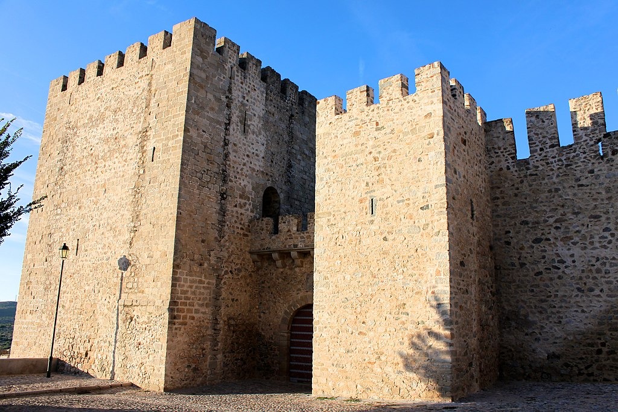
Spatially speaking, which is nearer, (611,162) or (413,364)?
(413,364)

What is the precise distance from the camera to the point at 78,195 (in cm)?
1215

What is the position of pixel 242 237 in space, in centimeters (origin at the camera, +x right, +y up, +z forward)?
(-149, -71, 1141)

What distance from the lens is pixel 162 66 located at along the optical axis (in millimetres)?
11391

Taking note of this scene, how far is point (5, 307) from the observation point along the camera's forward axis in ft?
150

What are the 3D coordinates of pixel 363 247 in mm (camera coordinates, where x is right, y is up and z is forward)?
(937, -704, 8656)

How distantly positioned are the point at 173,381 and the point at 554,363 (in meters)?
7.00

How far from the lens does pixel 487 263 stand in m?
9.54

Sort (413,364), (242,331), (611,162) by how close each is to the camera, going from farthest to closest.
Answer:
(242,331) → (611,162) → (413,364)

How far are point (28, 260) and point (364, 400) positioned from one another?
31.8 ft

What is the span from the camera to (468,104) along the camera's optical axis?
377 inches

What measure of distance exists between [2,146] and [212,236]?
4210 millimetres

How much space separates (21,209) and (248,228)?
15.4 ft

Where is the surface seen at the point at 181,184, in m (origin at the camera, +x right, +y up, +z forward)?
(-2.55, 0.44, 10.13)

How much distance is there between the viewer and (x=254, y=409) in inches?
303

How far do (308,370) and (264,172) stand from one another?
4.73 m

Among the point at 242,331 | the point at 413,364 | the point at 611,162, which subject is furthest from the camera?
the point at 242,331

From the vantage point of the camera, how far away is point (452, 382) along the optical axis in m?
7.39

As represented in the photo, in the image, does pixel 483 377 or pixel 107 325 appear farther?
pixel 107 325

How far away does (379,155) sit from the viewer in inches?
349

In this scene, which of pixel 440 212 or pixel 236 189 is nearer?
pixel 440 212

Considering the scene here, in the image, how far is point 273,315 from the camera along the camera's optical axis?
11305 mm

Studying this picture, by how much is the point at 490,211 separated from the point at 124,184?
784 cm
